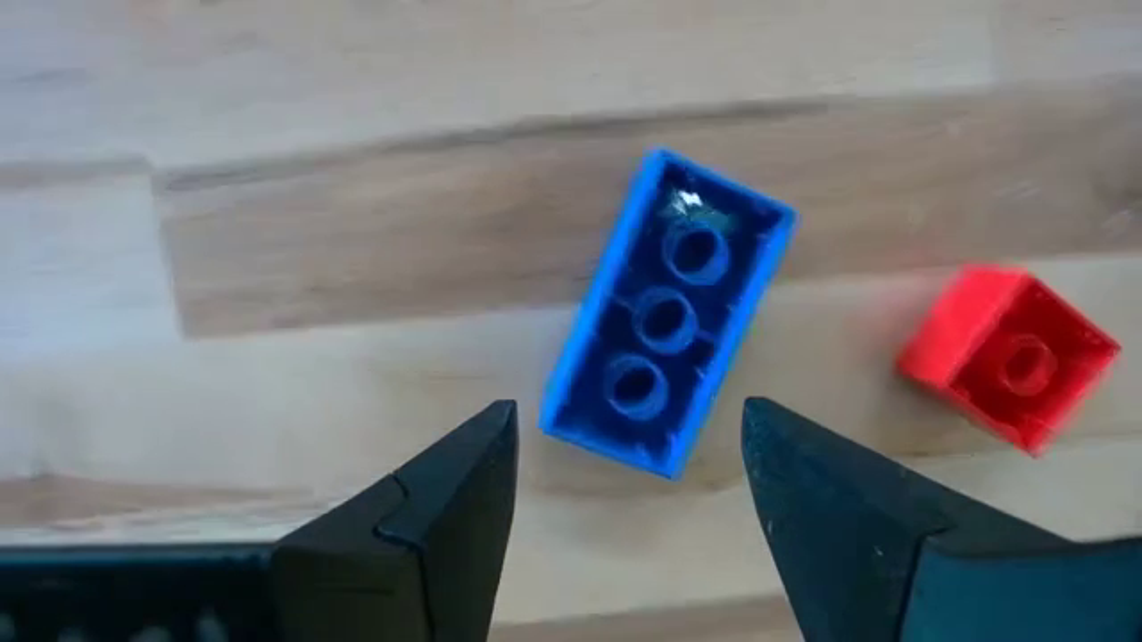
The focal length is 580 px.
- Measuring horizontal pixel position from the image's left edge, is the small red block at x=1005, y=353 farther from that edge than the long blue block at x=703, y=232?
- Yes
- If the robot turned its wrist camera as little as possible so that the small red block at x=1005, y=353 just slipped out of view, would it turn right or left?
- Left
